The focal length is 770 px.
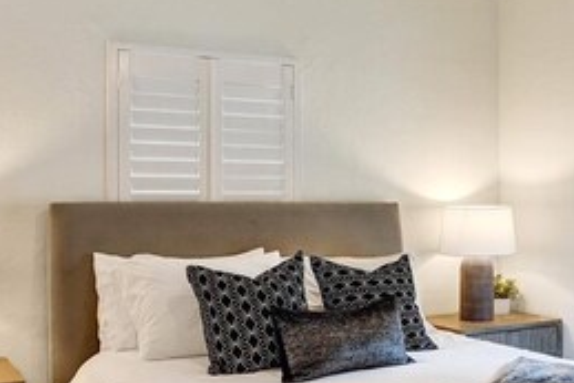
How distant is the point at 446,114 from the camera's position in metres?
4.53

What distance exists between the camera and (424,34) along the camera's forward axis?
4.45 m

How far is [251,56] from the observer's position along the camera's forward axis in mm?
3858

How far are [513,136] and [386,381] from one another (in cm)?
247

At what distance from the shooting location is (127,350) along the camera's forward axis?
3.12 m

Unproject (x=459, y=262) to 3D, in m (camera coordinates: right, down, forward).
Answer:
(1.03, 0.42, 4.52)

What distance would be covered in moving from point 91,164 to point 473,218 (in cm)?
203

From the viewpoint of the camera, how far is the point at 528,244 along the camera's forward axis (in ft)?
14.9

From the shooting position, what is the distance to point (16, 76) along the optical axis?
334 centimetres

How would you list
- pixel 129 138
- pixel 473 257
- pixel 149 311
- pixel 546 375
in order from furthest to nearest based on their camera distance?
1. pixel 473 257
2. pixel 129 138
3. pixel 149 311
4. pixel 546 375

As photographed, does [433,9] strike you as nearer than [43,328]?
No

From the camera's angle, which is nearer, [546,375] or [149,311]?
[546,375]

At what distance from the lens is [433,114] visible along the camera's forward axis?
14.7 feet

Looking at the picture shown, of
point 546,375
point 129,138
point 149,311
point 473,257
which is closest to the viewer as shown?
point 546,375

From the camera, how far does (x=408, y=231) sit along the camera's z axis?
439 cm

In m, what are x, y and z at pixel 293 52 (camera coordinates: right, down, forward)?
(0.04, -0.73, 4.02)

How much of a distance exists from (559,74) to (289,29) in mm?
1569

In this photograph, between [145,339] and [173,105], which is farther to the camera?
[173,105]

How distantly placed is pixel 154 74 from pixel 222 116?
0.39 metres

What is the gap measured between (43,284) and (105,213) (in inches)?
16.2

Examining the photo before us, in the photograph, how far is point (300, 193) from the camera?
13.2ft

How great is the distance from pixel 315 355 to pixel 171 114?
58.6 inches

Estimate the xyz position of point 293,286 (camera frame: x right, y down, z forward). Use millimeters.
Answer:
(28, 385, 3073)
